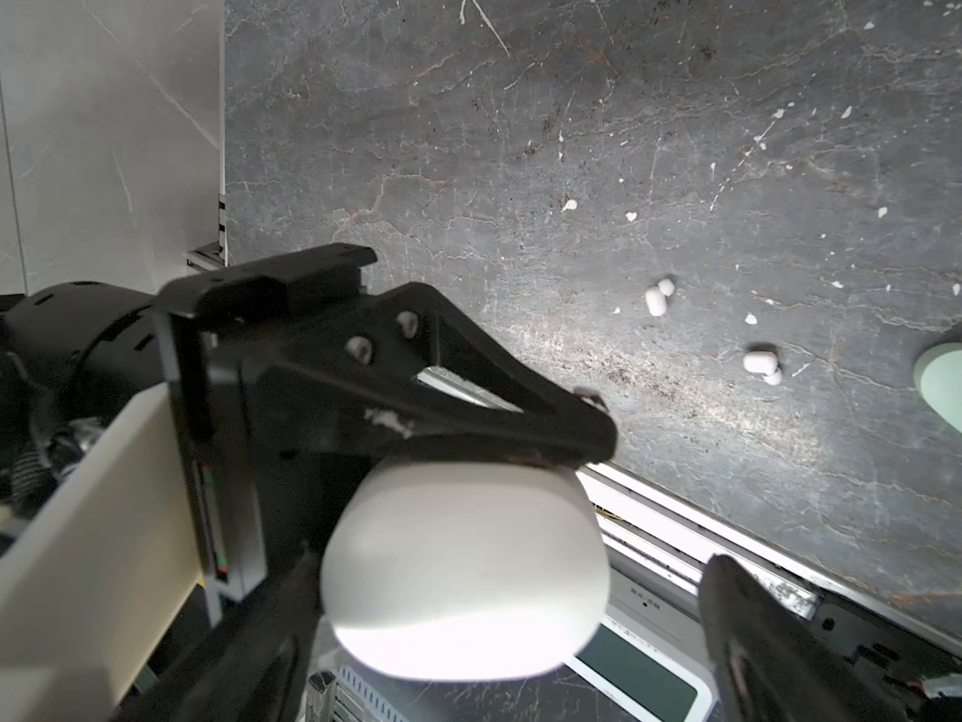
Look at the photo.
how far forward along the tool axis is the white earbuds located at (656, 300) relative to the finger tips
Approx. 10.1 in.
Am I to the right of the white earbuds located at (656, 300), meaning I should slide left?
No.
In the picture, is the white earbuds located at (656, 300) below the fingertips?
No.
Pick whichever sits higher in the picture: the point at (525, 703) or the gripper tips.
The gripper tips.
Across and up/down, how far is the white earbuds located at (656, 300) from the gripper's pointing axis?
4.5 in right, 2.5 in down.
